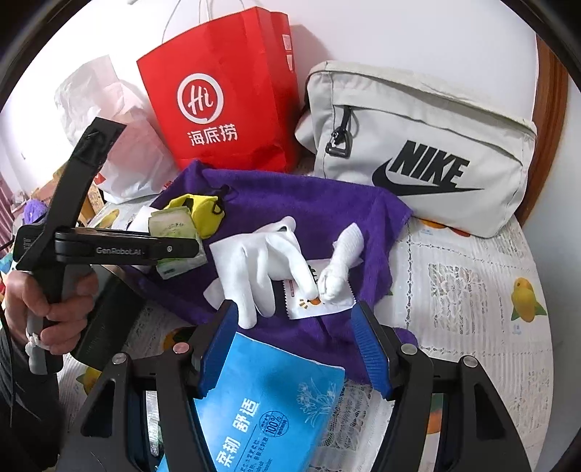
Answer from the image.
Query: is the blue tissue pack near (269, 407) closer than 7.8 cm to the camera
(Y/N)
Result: N
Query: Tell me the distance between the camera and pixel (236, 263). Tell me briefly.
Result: Maybe 17.0 cm.
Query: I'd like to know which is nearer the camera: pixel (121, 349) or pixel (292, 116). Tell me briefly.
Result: Pixel (121, 349), it seems.
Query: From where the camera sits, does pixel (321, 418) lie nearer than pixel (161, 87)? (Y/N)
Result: Y
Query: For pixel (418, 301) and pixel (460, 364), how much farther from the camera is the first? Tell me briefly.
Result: Around 13.1 cm, I think.
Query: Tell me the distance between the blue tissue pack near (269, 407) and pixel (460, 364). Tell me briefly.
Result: roughly 10.1 cm
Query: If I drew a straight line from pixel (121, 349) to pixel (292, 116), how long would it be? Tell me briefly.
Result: Close to 40.2 cm.
